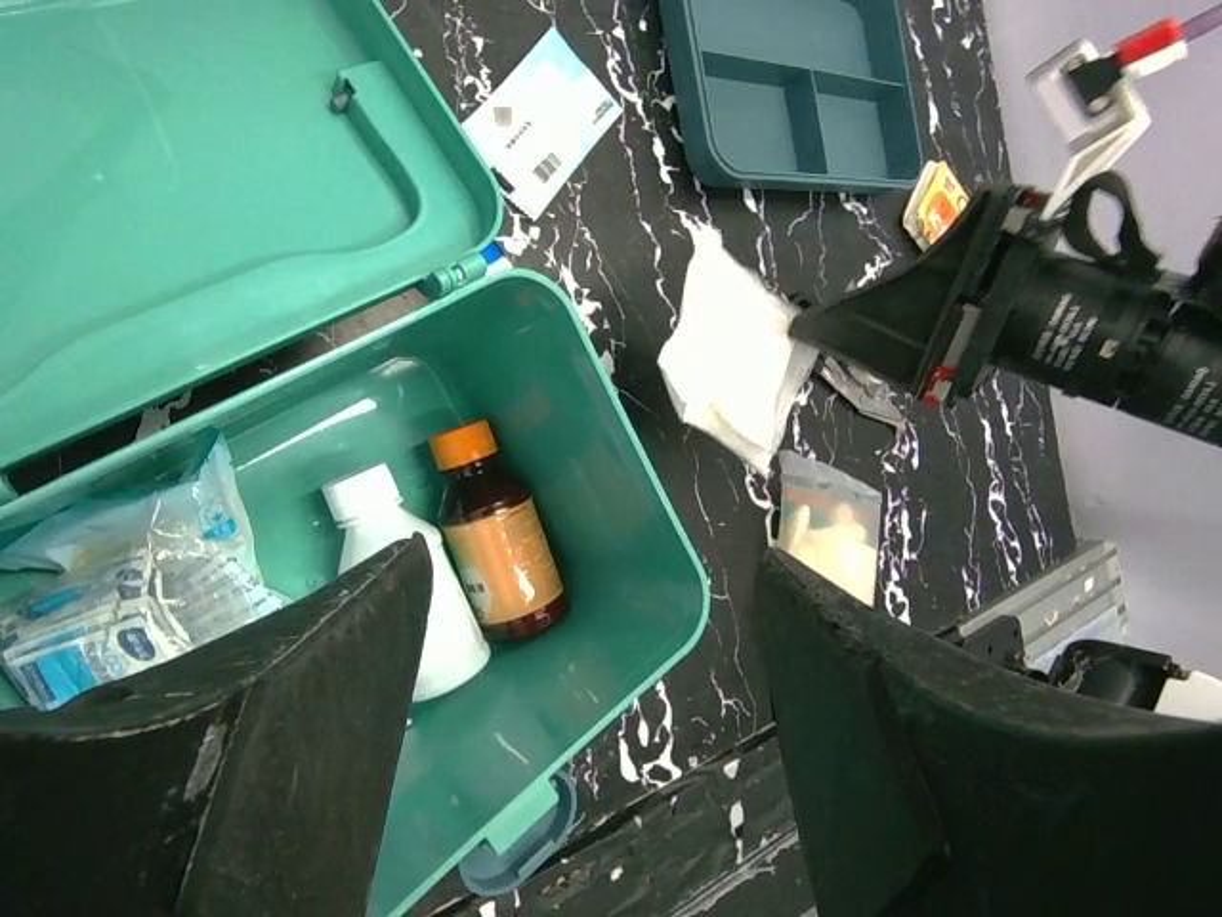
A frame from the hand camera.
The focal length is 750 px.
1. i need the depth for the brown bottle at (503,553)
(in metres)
0.333 metres
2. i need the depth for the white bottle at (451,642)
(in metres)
0.316 metres
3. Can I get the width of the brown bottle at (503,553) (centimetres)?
4.2 centimetres
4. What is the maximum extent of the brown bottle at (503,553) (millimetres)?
99 millimetres
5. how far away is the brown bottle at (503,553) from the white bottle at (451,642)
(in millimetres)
44 millimetres
